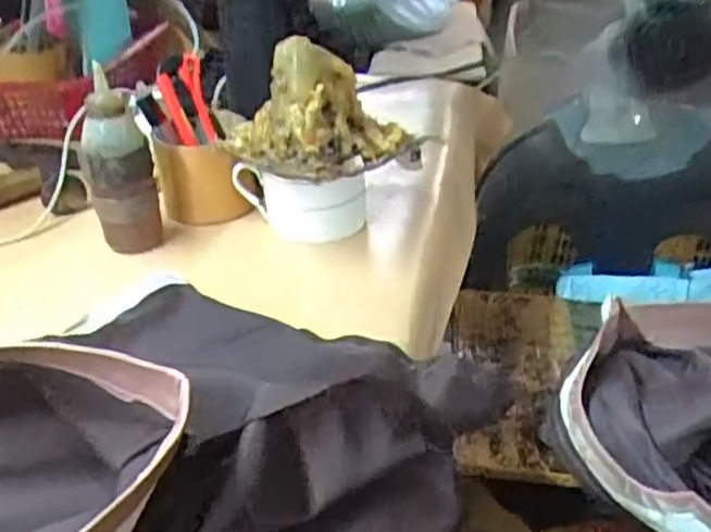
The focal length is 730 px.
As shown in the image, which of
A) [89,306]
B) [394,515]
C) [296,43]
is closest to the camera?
[394,515]

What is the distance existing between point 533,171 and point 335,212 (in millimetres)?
346

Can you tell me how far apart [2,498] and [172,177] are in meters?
0.329

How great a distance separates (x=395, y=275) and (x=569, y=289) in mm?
237

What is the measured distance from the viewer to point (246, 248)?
2.010ft

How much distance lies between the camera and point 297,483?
32.8 centimetres

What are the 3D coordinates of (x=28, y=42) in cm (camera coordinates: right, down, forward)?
(-36.5, -24.9, 81.3)

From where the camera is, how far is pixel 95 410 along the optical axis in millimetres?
356

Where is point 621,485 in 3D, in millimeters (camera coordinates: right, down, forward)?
(200, 165, 548)

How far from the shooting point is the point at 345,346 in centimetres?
45.0

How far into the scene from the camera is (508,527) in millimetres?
663

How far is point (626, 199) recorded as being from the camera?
0.869 m

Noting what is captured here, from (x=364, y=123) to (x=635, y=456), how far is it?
1.068 feet

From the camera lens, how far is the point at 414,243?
27.51 inches

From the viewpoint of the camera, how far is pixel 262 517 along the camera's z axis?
12.57 inches

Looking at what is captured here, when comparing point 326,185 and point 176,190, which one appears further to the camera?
point 176,190

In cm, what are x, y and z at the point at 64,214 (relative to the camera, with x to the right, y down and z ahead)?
(-25.4, -4.5, 63.6)

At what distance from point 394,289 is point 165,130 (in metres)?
0.256

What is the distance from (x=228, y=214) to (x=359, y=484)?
13.44 inches

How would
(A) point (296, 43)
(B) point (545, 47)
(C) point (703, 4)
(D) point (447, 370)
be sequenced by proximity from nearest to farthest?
(D) point (447, 370) < (A) point (296, 43) < (C) point (703, 4) < (B) point (545, 47)

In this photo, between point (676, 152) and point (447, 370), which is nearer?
point (447, 370)

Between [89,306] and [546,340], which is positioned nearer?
[89,306]

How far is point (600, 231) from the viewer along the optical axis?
88.9cm
